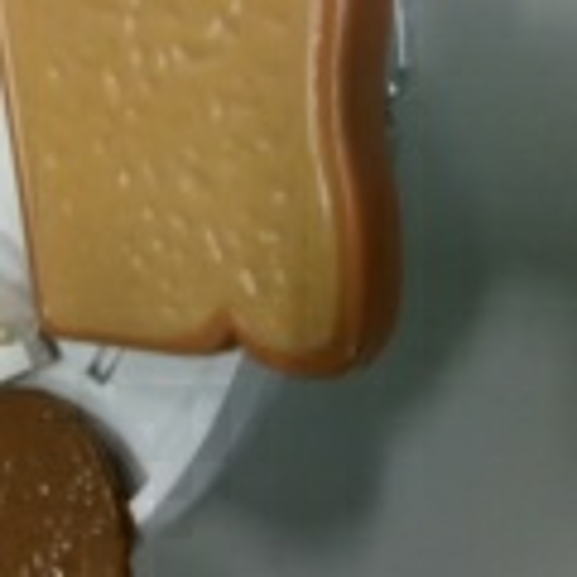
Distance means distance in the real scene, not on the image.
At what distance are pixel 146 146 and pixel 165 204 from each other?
0.41 inches

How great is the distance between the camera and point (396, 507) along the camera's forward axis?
0.226m

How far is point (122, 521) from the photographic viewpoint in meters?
0.164

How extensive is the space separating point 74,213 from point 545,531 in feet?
0.503

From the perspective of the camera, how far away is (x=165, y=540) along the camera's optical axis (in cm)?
26.4

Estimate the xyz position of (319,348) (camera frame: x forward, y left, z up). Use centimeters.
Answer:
(11.4, -0.1, -0.6)

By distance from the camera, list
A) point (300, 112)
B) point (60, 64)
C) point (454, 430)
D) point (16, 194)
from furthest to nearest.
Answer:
point (454, 430) > point (16, 194) > point (60, 64) > point (300, 112)

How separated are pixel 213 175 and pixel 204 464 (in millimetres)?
69

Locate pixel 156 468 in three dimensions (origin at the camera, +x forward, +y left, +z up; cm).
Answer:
(16.1, 3.4, -3.5)

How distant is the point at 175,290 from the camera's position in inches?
5.13

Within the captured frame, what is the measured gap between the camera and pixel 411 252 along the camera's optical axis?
224mm

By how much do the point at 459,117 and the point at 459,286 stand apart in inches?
1.90

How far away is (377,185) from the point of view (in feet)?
0.360

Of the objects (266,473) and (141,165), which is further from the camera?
(266,473)

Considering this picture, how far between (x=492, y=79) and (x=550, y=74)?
1.5 cm

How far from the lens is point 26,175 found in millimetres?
147

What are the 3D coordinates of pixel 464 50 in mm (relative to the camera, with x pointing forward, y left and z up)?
(206, -43, 73)

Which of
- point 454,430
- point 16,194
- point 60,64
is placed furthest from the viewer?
point 454,430

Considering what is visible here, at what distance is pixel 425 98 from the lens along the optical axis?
0.212m

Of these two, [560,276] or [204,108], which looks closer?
[204,108]

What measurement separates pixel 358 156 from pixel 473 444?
0.130m

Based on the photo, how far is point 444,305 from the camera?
0.219 meters

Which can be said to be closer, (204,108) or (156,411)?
(204,108)
